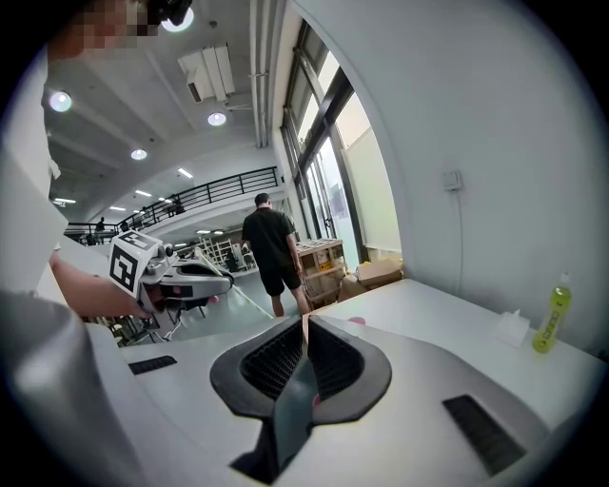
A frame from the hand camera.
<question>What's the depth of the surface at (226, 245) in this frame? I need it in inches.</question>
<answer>206.8 inches</answer>
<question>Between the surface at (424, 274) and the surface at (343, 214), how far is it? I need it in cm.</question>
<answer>154.2 centimeters</answer>
